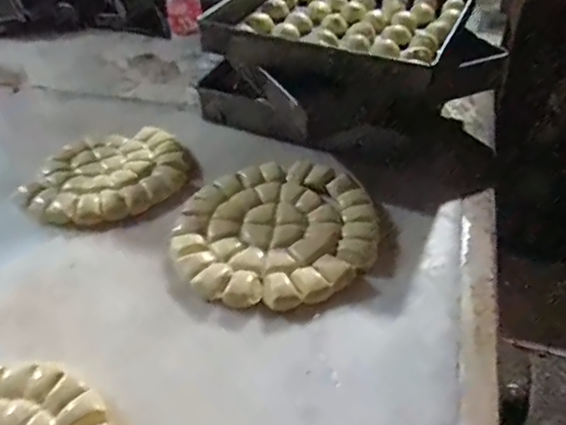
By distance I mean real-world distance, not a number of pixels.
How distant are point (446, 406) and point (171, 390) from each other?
0.31 m

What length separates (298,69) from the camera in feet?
3.22

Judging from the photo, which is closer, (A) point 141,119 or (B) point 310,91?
(B) point 310,91

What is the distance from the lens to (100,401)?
0.63 meters

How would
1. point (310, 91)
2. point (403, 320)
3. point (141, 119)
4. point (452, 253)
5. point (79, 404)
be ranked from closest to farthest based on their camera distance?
point (79, 404), point (403, 320), point (452, 253), point (310, 91), point (141, 119)

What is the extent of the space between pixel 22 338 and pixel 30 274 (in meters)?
0.11

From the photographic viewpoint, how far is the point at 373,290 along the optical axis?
753 mm

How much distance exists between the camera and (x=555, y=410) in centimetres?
158.3

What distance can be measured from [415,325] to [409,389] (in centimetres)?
8.6

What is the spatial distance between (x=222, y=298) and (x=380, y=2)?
0.72 meters

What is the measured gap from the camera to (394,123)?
993mm

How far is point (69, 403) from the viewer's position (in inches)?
24.71

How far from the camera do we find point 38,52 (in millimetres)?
1336

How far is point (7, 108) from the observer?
1151mm

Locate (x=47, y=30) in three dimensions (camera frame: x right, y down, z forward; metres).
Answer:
(-0.875, -0.676, 2.125)

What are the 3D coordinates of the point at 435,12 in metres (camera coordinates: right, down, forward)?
(0.296, -0.389, 1.110)

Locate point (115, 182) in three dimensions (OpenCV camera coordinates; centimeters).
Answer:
(-27.1, -4.8, 92.4)

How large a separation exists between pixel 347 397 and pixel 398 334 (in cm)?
10.6

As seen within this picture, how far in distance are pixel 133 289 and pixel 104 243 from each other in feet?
0.37

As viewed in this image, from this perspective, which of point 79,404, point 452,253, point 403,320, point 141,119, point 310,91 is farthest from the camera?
point 141,119

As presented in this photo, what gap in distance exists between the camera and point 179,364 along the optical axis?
680 millimetres

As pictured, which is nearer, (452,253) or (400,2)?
(452,253)

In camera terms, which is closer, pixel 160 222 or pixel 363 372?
pixel 363 372
